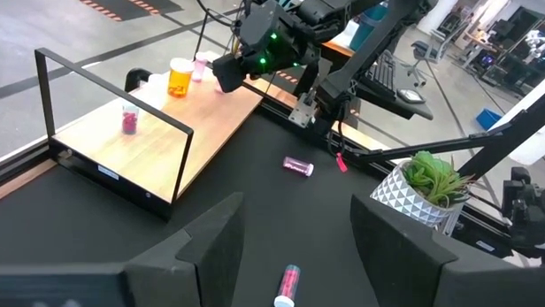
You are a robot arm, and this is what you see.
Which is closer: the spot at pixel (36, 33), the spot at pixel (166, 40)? The spot at pixel (36, 33).
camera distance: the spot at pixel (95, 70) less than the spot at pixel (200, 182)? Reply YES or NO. NO.
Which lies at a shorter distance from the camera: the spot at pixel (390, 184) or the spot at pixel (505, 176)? That's the spot at pixel (390, 184).
